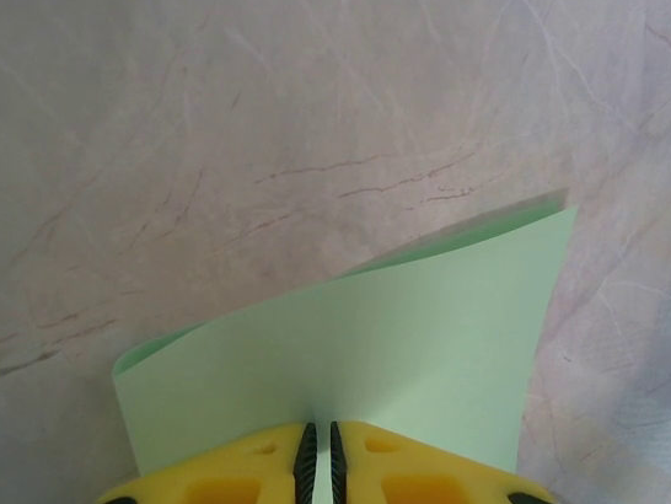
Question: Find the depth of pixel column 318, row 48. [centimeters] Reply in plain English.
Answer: The camera is 6.5 centimetres from pixel column 318, row 48.

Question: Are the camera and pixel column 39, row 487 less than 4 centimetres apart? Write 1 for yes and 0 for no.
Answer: 0

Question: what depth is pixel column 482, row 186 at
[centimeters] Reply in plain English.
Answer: Looks like 9.4 centimetres.

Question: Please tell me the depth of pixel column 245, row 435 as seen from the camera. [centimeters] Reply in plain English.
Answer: Maybe 8.3 centimetres.

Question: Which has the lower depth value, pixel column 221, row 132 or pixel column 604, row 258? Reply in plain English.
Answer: Pixel column 221, row 132 is the nearer one.

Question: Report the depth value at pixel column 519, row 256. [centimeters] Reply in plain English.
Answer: Looks like 10.9 centimetres.

